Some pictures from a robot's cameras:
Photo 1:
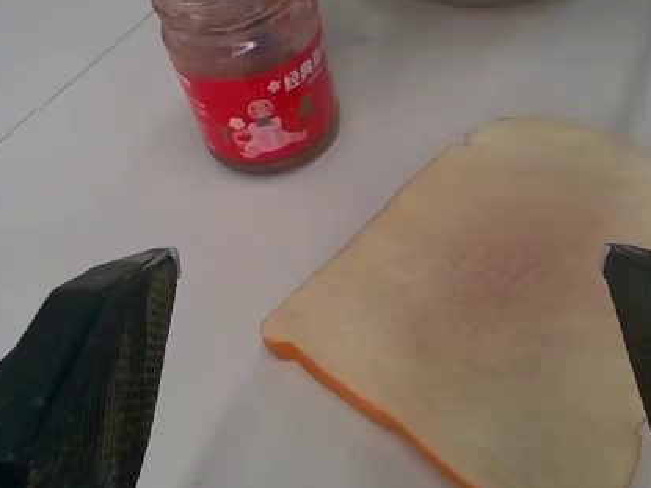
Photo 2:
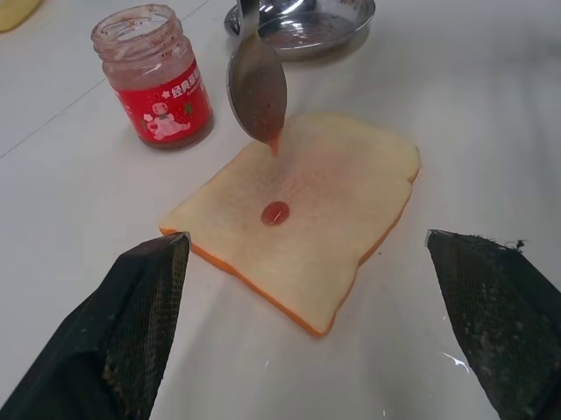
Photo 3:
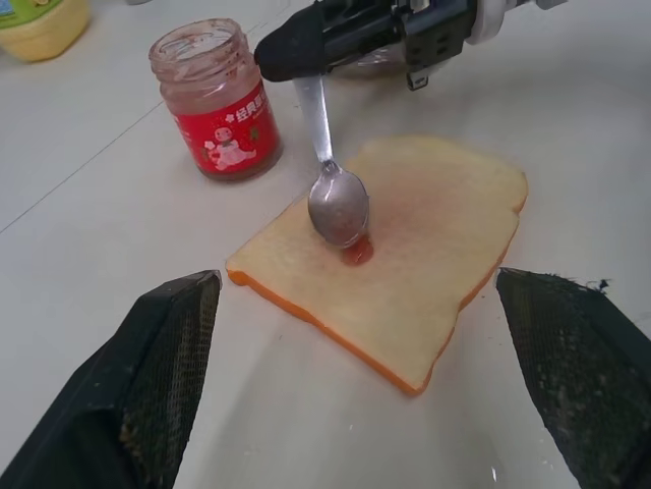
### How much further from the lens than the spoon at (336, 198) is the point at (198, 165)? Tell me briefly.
About 83 mm further away.

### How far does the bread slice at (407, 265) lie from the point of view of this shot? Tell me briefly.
Looks like 187 mm.

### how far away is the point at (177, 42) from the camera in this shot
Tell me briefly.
Maybe 220 mm.

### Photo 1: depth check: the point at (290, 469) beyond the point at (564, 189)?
no

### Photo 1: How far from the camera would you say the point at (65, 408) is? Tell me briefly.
Roughly 64 mm from the viewpoint.

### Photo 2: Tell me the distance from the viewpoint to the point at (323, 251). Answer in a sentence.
The camera is 178 mm from the point at (323, 251).

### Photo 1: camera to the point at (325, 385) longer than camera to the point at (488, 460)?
yes

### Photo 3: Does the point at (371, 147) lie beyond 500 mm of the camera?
no

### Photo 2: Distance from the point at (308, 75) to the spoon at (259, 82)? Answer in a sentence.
It's about 162 mm.

